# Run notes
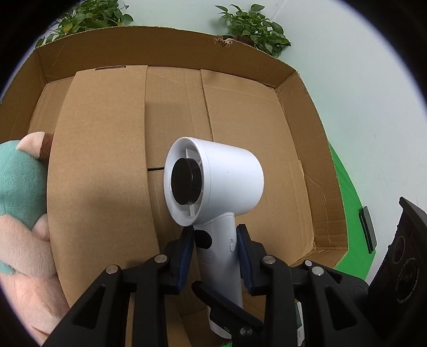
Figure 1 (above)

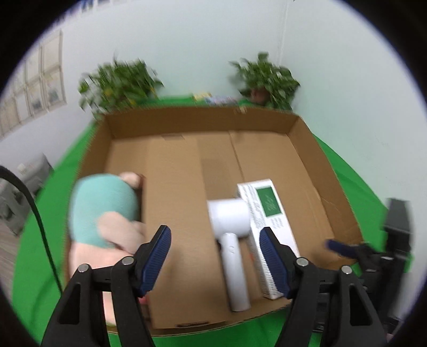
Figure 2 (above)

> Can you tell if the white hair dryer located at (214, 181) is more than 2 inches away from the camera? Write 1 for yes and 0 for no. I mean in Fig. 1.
1
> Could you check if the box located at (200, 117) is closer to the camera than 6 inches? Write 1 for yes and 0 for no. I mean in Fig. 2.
0
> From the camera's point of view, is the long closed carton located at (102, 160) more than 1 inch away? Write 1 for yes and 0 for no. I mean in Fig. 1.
1
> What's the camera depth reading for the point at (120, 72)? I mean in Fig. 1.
4.3 inches
